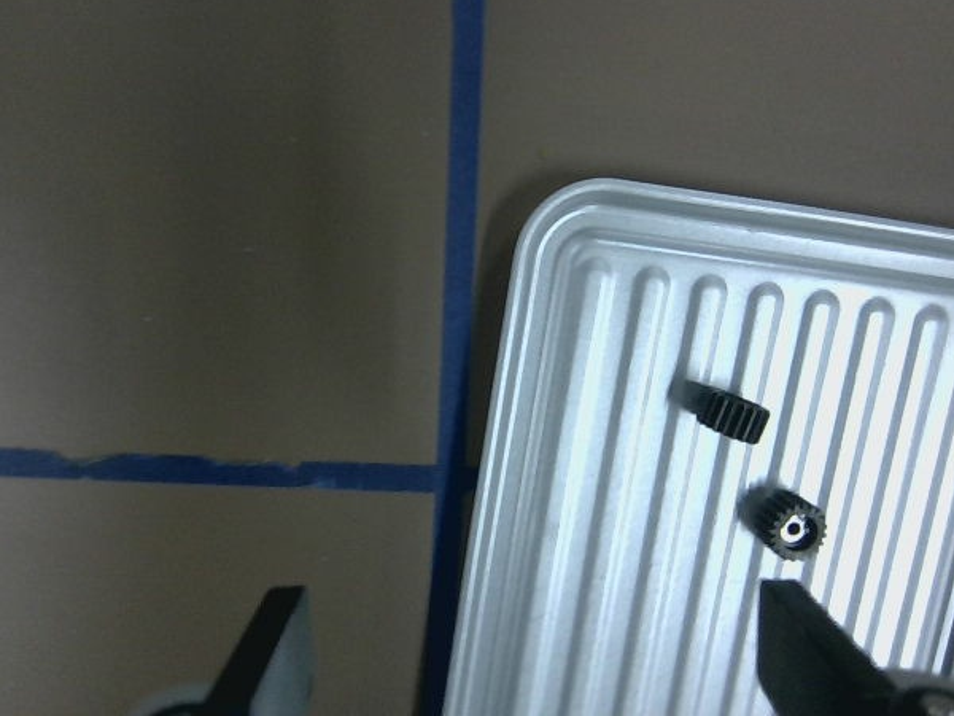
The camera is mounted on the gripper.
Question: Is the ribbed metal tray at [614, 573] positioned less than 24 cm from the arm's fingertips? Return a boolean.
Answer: true

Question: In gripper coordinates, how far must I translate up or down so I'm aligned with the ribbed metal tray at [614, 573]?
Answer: 3.2 cm down

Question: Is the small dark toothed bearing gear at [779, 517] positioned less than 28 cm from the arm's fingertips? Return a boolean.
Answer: true

